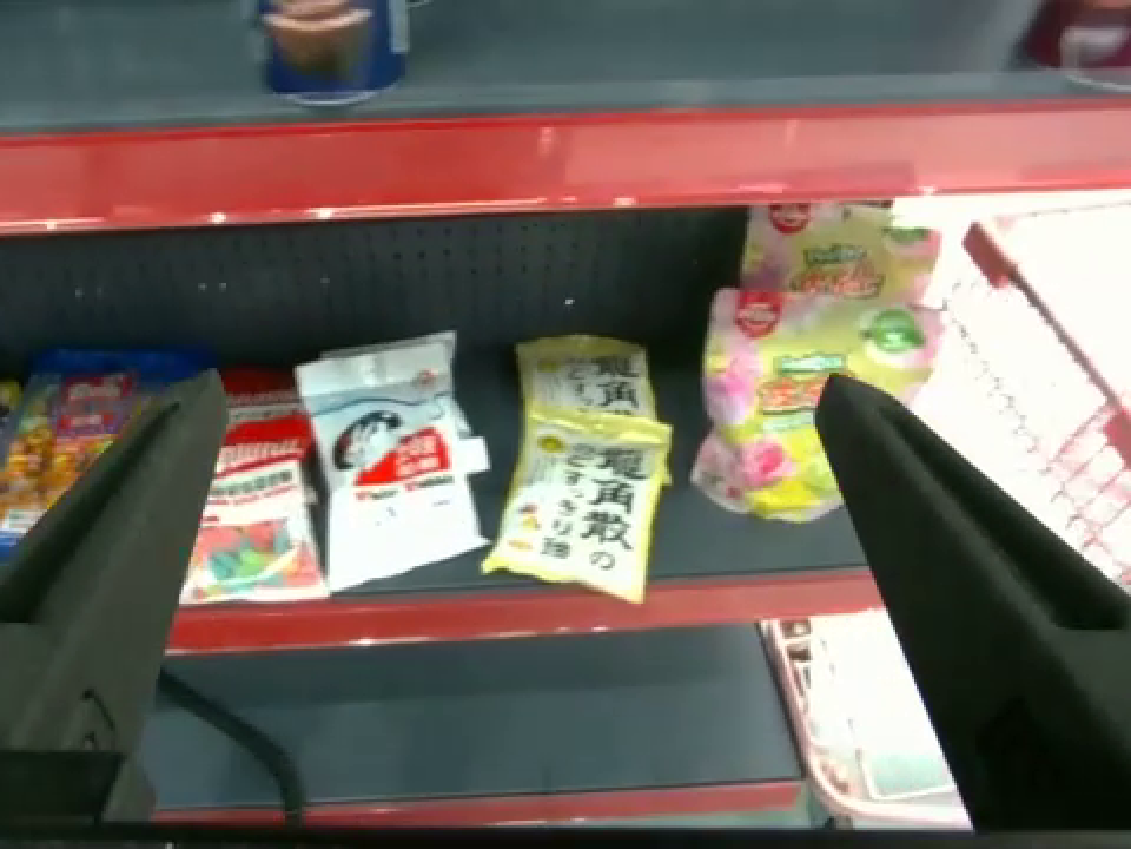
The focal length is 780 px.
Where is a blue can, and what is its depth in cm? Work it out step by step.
Pixel: (333, 43)
Endpoints: (258, 53), (406, 53)
Span in pixels = 406 - 258 = 148 px
Physical span ≈ 6.3 cm
Depth = focal length * physical span / span in pixels = 780 * 6.3 / 148 = 33.2 cm
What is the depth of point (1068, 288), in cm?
58.6
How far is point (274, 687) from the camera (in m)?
1.00
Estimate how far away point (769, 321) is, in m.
0.61
